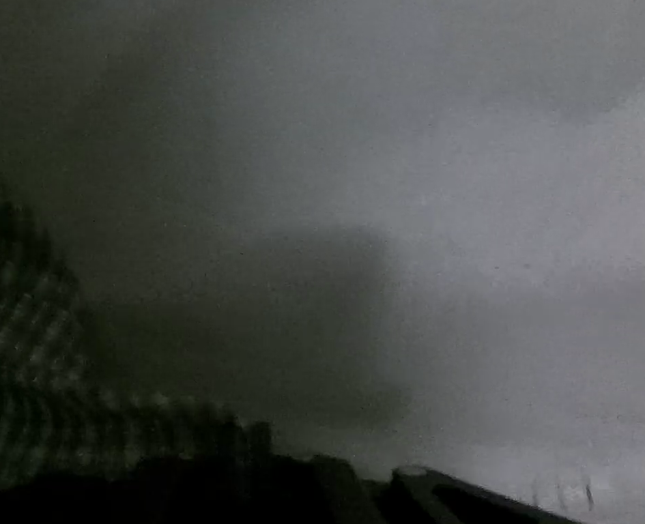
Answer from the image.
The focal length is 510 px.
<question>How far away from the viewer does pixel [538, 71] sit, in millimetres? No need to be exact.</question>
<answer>121</answer>
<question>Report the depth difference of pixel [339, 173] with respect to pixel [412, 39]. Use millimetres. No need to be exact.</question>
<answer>20</answer>
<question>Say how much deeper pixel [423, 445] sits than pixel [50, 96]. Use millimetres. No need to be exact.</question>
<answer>64</answer>
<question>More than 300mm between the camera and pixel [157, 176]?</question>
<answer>No</answer>
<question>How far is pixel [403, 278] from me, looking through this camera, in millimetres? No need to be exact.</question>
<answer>153</answer>
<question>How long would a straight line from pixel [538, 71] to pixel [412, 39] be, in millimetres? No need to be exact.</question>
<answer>36</answer>
